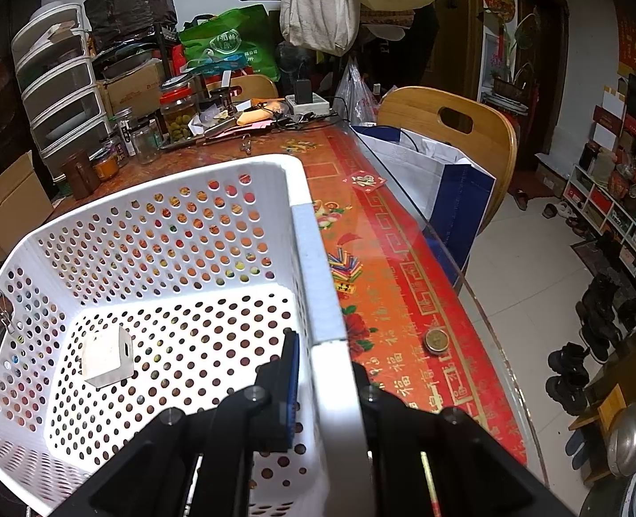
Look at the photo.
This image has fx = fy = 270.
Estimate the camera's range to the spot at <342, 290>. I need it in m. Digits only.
0.252
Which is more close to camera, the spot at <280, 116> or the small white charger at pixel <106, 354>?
small white charger at pixel <106, 354>
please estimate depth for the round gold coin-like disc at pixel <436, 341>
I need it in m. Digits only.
0.203
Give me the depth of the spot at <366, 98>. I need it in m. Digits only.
0.765
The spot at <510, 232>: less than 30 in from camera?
No
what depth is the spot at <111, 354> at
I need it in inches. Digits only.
6.7
